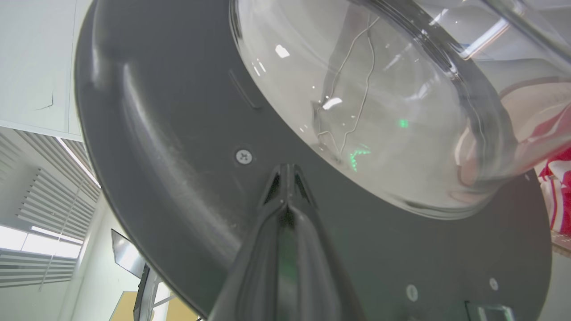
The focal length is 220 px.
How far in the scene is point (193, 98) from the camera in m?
0.143
